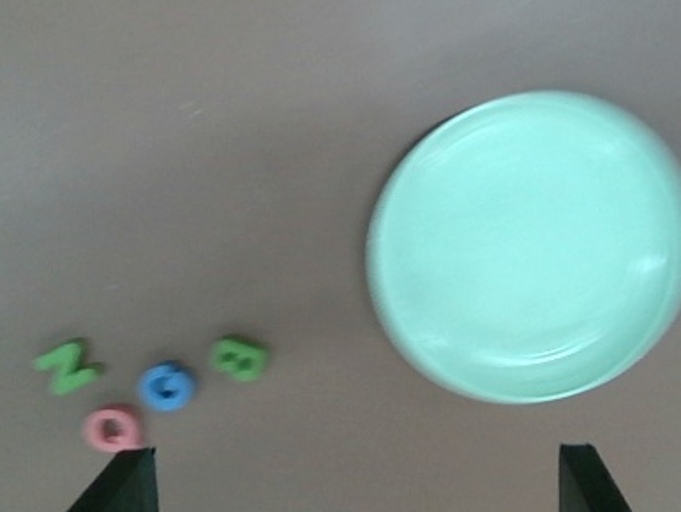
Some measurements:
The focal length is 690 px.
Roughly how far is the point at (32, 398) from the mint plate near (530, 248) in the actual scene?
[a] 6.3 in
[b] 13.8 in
b
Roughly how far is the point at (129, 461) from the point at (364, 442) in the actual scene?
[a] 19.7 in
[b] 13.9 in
b
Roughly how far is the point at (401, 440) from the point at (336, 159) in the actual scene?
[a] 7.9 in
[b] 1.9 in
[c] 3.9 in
a
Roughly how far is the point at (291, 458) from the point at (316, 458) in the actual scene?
0.7 in
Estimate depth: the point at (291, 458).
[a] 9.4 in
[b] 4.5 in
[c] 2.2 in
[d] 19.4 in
d
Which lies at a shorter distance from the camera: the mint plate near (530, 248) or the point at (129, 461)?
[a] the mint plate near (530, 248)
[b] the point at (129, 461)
b
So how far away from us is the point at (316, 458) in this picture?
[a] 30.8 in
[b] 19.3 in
b
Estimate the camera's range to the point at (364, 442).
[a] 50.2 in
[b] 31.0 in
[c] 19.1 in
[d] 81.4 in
c
